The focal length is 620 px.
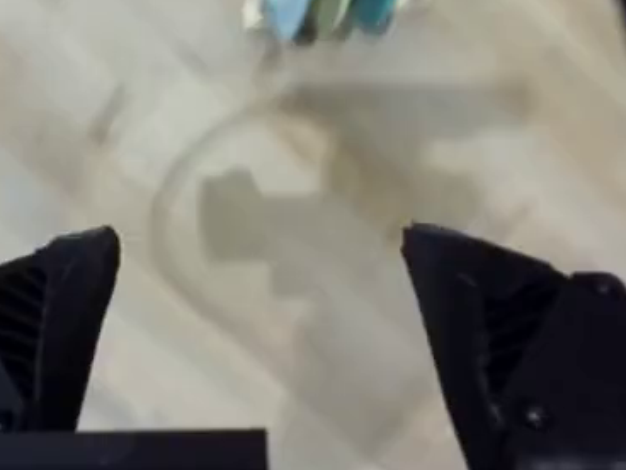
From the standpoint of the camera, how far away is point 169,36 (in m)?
0.417

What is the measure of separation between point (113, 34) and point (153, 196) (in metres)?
0.116

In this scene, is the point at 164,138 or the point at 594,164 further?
the point at 594,164

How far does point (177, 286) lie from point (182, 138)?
109mm

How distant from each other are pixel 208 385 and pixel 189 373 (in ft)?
0.055

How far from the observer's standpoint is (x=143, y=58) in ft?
1.372

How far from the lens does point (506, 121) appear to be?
1.466ft

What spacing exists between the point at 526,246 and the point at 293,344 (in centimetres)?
18.4

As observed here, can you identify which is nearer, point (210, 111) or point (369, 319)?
point (210, 111)

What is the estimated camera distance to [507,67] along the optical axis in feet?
1.443

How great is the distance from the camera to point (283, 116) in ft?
1.423

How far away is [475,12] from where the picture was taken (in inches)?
16.95

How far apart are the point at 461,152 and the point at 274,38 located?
154 millimetres

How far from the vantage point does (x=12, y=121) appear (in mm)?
419

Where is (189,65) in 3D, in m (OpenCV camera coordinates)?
(-0.086, -0.118, 0.422)

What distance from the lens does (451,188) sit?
45.3 centimetres

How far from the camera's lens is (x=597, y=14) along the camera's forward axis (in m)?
0.438

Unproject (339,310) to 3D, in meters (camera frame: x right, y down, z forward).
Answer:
(0.018, 0.055, 0.466)

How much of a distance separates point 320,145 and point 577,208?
0.190 metres

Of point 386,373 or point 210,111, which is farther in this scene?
point 386,373

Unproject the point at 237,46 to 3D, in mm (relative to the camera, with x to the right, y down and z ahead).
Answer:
(-53, -130, 422)
